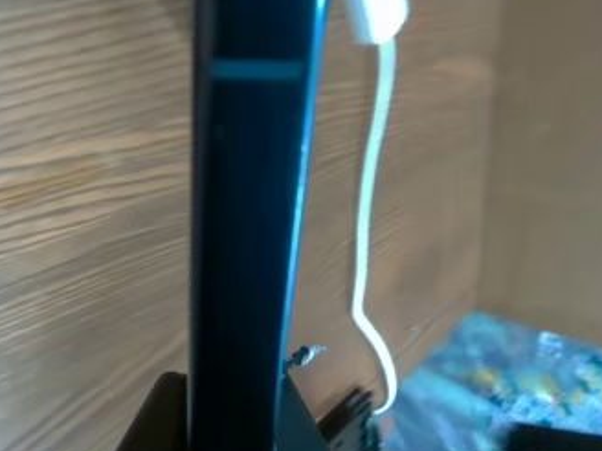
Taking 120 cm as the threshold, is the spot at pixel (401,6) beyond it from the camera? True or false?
False
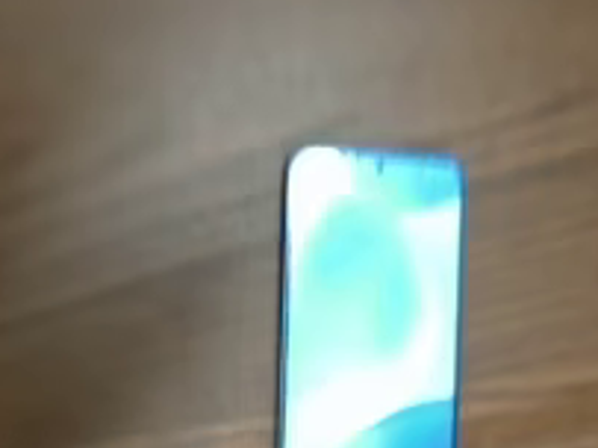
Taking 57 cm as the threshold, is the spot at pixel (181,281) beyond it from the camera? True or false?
False
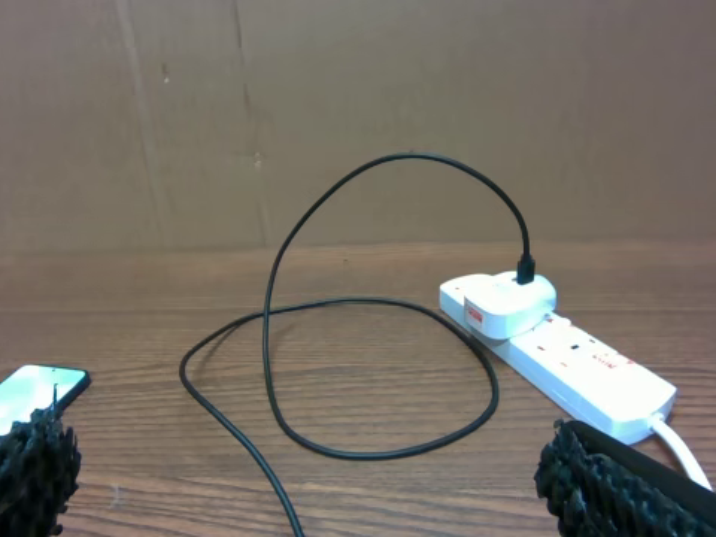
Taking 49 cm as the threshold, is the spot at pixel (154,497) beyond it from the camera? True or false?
False
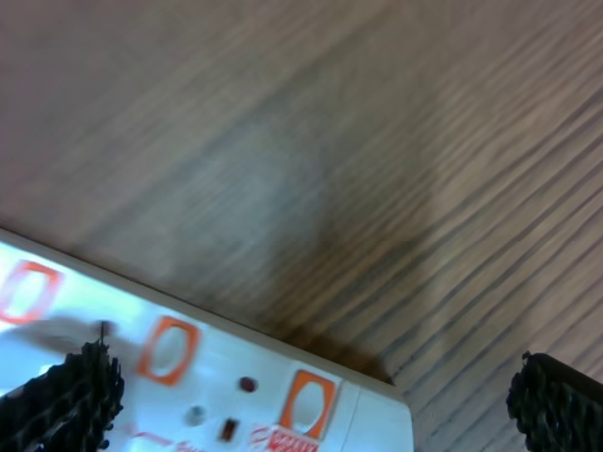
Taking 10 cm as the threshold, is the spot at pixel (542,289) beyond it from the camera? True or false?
True
